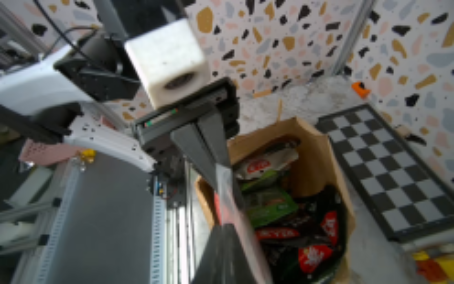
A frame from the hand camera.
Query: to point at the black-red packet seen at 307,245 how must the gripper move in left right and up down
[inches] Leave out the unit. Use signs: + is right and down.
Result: +4.8, +5.7
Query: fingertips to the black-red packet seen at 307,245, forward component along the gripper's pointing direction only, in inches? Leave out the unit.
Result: 3.3
